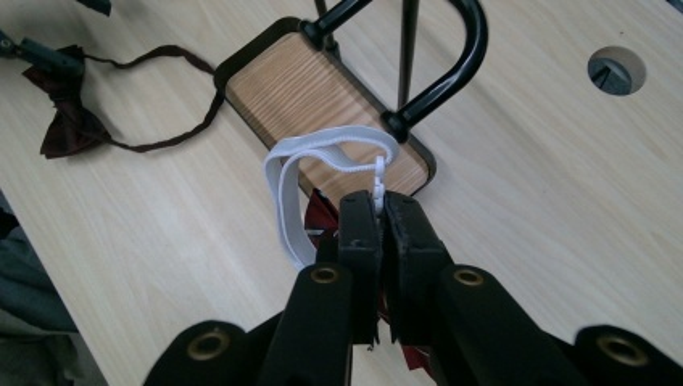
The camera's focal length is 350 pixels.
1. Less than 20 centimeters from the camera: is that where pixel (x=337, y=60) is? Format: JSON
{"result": false}
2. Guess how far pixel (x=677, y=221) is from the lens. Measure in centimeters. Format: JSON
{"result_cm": 28.4}
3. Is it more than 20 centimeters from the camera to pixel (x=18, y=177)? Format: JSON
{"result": true}
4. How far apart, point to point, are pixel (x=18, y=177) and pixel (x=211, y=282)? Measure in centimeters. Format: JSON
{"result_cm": 22.5}
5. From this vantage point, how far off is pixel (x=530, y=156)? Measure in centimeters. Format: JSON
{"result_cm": 30.4}
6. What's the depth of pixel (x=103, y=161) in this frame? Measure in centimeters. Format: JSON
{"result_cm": 33.4}
